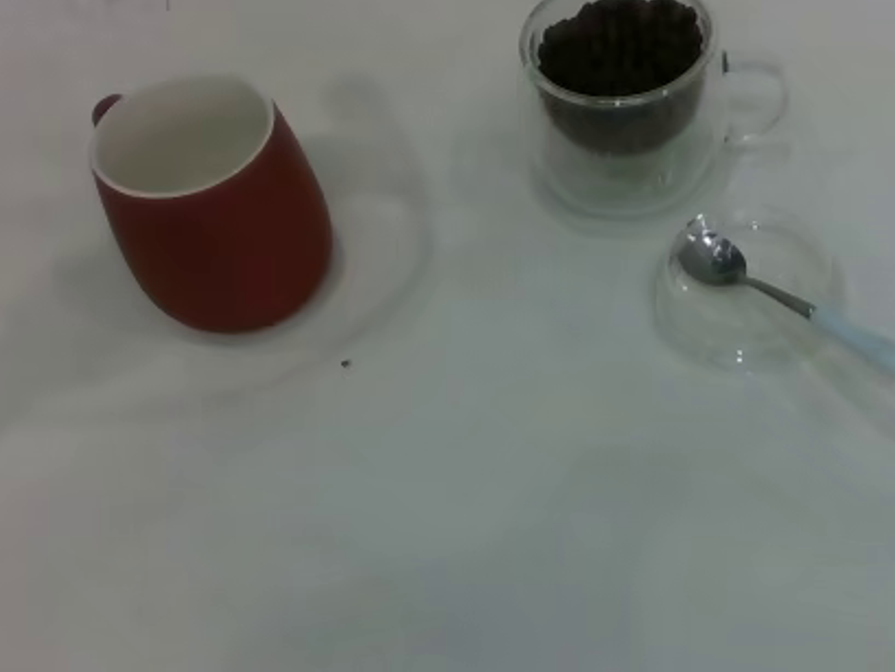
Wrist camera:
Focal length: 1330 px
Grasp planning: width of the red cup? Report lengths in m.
About 0.088 m

